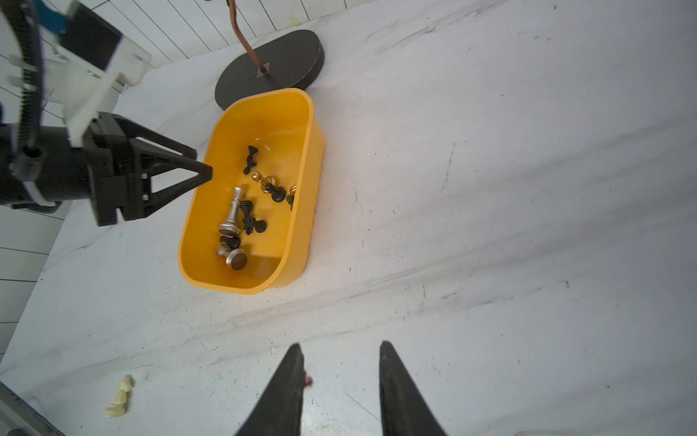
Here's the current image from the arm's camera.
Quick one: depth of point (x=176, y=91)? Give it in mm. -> About 554 mm.
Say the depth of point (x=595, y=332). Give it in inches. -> About 7.8 in.
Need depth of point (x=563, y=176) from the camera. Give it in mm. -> About 237 mm.
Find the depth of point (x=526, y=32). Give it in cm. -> About 29.5 cm.
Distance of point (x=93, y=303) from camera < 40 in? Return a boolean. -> True
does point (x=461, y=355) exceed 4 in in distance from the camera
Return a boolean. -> True
